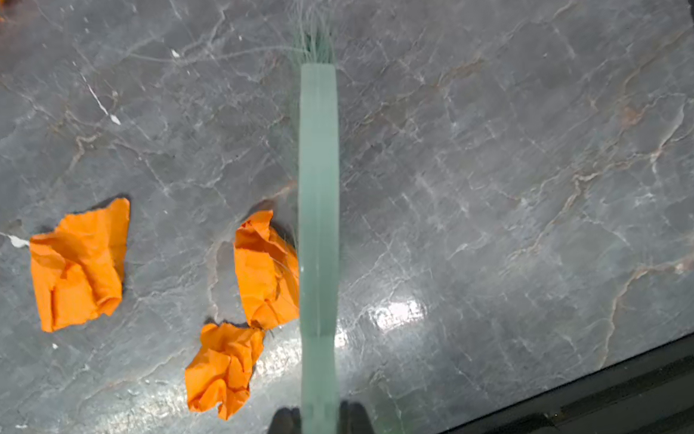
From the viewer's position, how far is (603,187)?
0.249 m

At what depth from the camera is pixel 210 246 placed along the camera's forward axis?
22.7 centimetres

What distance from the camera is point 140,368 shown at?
0.230m

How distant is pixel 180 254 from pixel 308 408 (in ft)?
0.547

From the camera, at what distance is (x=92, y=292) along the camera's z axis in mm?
219

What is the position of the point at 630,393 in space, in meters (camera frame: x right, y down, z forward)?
(0.169, 0.098, 0.259)

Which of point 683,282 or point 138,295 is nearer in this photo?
point 138,295

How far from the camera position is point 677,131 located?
250mm

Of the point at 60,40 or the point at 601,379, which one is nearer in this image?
the point at 60,40

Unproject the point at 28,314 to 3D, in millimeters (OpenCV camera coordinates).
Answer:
(-184, 52, 219)

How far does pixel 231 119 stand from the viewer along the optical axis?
221mm

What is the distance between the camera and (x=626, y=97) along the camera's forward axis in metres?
0.245

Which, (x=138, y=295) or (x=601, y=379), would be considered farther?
(x=601, y=379)

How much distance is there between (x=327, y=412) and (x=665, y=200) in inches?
10.25

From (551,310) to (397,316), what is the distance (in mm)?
93

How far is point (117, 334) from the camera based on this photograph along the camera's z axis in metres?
0.226

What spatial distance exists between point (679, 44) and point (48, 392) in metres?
0.414

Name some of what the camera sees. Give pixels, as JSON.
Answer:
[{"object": "pale green brush", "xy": [317, 213]}]
